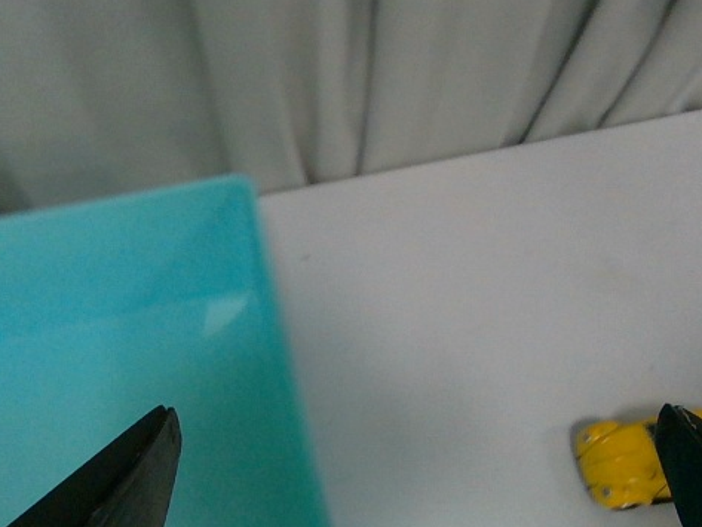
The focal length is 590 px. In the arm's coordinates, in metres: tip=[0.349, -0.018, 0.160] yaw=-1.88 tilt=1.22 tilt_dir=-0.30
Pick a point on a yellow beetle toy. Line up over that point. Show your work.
Yellow beetle toy: pixel (624, 460)
Spot straight below the gripper: below the image
Offset right in the image ≈ 0.142 m
Offset up in the image ≈ 0.088 m
Image right, in the arm's axes = (cos(yaw), sin(yaw)) = (cos(-1.88), sin(-1.88)) = (-0.304, -0.953)
Image up, in the arm's axes = (-sin(yaw), cos(yaw)) = (0.953, -0.304)
Move = offset right × image right + offset up × image up = 0.142 × (-0.304, -0.953) + 0.088 × (0.953, -0.304) = (0.041, -0.162) m
Target = tip + move = (0.349, -0.018) + (0.041, -0.162) = (0.390, -0.180) m
Distance to move = √(0.041² + (-0.162)²) = 0.167 m
Lined up already (within 0.02 m)? 0.167 ≥ 0.02, so no
